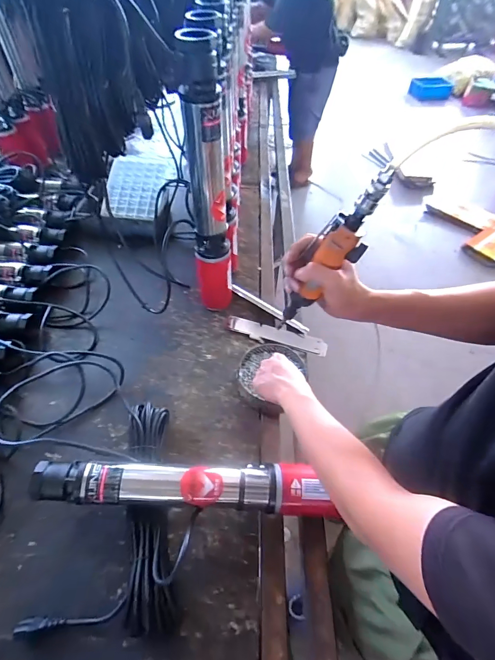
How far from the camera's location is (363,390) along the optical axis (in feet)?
4.81

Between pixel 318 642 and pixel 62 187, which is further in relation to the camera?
pixel 62 187

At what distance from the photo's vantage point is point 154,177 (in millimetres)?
1121

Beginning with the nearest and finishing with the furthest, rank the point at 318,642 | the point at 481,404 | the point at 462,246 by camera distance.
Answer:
1. the point at 481,404
2. the point at 318,642
3. the point at 462,246

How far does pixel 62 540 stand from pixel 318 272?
58.0 centimetres

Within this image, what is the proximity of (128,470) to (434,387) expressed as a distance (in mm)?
1313

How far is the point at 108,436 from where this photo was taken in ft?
2.17

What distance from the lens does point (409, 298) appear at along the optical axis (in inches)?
18.08

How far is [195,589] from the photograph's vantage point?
20.43 inches

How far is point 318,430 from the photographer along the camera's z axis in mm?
446

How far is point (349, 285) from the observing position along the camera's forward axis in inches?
17.09

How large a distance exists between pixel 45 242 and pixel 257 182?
2.470 ft

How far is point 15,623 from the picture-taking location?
1.619 feet

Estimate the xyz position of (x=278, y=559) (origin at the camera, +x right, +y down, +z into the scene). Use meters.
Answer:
(0.049, 0.364, 0.549)

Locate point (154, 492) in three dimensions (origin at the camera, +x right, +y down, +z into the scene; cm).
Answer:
(-14.1, 24.6, 52.5)

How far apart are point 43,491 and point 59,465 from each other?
39 mm

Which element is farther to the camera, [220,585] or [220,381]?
[220,381]

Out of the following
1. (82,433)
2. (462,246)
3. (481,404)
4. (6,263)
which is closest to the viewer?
(481,404)

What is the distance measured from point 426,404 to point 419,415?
1.00 metres

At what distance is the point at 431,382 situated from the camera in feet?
4.67

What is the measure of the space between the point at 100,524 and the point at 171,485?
0.16 metres

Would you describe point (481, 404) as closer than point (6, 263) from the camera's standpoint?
Yes

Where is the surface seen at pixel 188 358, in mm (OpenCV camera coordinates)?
(-132, 64, 776)
